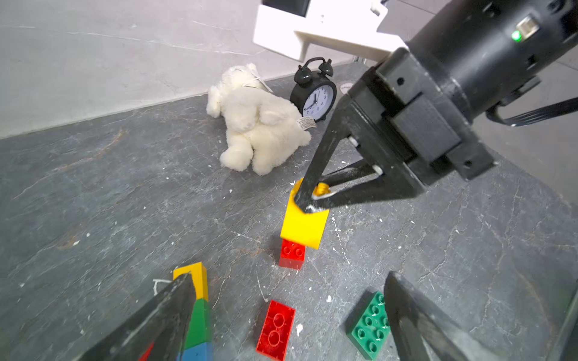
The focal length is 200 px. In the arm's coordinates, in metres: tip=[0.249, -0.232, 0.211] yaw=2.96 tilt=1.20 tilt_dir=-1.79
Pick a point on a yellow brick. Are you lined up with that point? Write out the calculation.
Yellow brick: at (303, 226)
Spot straight below the gripper: (272, 332)
Gap right in the image ≈ 0.015 m
Gap up in the image ≈ 0.050 m
Image right, in the arm's axes = (cos(yaw), sin(yaw)) = (cos(2.96), sin(2.96)) = (-0.984, 0.181)
Image up, in the arm's axes = (-sin(yaw), cos(yaw)) = (-0.181, -0.984)
Move = gap right · image right + gap up · image up = 0.015 · (-0.984, 0.181) + 0.050 · (-0.181, -0.984) = (-0.024, -0.046) m
Target = tip + move = (0.249, -0.232) + (-0.024, -0.046) = (0.225, -0.278) m
Distance to move = √((-0.024)² + (-0.046)²) = 0.052 m
Lined up (within 0.02 m)? 0.052 ≥ 0.02, so no
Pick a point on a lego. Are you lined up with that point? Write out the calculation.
Lego: at (275, 332)
Spot straight below the gripper: (272, 332)
Gap right in the image ≈ 0.004 m
Gap up in the image ≈ 0.001 m
Image right, in the arm's axes = (cos(yaw), sin(yaw)) = (cos(2.96), sin(2.96)) = (-0.984, 0.181)
Image up, in the arm's axes = (-sin(yaw), cos(yaw)) = (-0.181, -0.984)
Move = gap right · image right + gap up · image up = 0.004 · (-0.984, 0.181) + 0.001 · (-0.181, -0.984) = (-0.004, 0.000) m
Target = tip + move = (0.249, -0.232) + (-0.004, 0.000) = (0.245, -0.232) m
Distance to move = √((-0.004)² + 0.000²) = 0.004 m
Lined up (within 0.02 m)? 0.004 < 0.02, so yes
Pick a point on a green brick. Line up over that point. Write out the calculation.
Green brick: at (368, 334)
Spot straight below the gripper: (272, 332)
Gap right in the image ≈ 0.112 m
Gap up in the image ≈ 0.000 m
Image right, in the arm's axes = (cos(yaw), sin(yaw)) = (cos(2.96), sin(2.96)) = (-0.984, 0.181)
Image up, in the arm's axes = (-sin(yaw), cos(yaw)) = (-0.181, -0.984)
Move = gap right · image right + gap up · image up = 0.112 · (-0.984, 0.181) + 0.000 · (-0.181, -0.984) = (-0.110, 0.020) m
Target = tip + move = (0.249, -0.232) + (-0.110, 0.020) = (0.139, -0.212) m
Distance to move = √((-0.110)² + 0.020²) = 0.112 m
Lined up already (within 0.02 m)? 0.112 ≥ 0.02, so no
